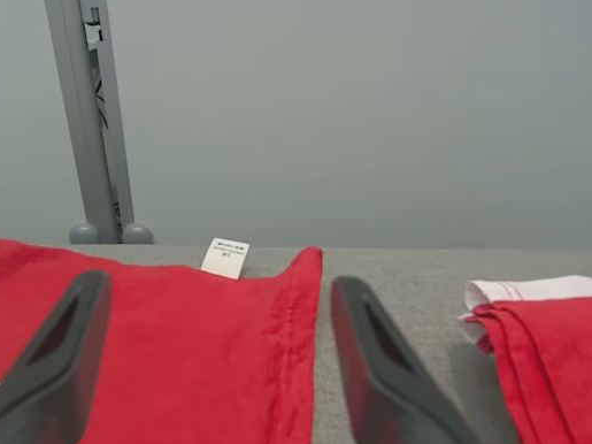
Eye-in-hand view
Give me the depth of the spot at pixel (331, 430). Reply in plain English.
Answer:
About 9.5 inches from the camera.
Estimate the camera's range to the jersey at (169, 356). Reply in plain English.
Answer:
Roughly 11.0 inches.
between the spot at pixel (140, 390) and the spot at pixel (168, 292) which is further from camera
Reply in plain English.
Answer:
I think the spot at pixel (168, 292).
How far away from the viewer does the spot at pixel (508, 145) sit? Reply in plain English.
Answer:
25.9 inches.
